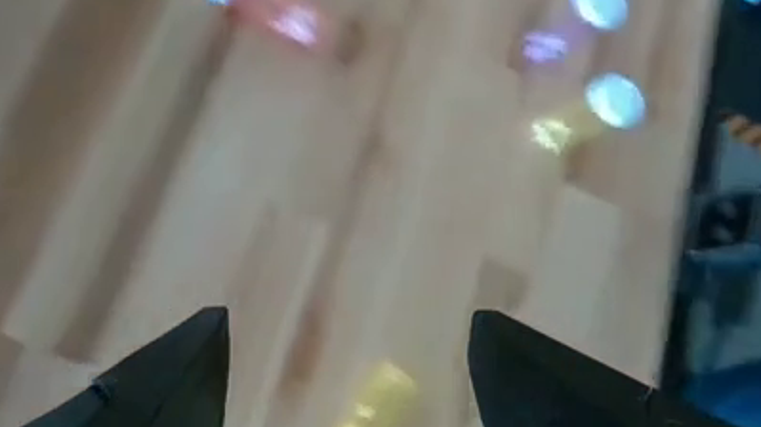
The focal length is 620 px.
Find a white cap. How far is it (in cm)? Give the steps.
Location: (613, 94)
Opposite edges: (595, 80), (638, 123)
Size in the image = sqrt((638 - 595)^2 + (123 - 80)^2) = 61 px
Actual size ≈ 3.4 cm
Distance from the camera = focal length * actual size / size in the image = 620 * 3.4 / 61 = 34.6 cm
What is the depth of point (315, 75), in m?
0.360
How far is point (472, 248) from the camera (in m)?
0.368
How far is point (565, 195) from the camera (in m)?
0.394
